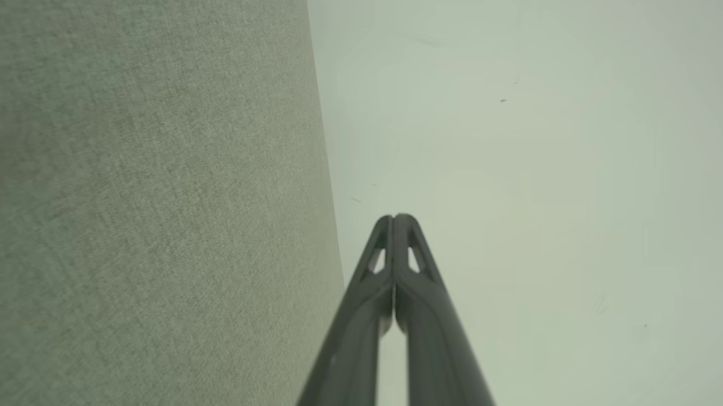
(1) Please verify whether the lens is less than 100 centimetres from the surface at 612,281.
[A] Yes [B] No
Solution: [A] Yes
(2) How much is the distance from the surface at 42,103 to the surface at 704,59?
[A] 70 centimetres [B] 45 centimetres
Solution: [A] 70 centimetres
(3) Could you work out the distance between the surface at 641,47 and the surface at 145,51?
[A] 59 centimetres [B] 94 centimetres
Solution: [A] 59 centimetres
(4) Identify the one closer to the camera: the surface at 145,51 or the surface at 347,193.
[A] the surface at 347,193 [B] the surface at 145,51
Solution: [B] the surface at 145,51
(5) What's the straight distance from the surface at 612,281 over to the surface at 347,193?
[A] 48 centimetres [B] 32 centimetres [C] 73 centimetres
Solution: [A] 48 centimetres
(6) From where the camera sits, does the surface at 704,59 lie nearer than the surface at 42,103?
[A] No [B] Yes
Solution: [A] No
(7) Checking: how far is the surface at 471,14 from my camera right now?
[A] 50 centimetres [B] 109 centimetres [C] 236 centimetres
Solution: [A] 50 centimetres
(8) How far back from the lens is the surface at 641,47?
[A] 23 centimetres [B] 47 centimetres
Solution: [B] 47 centimetres
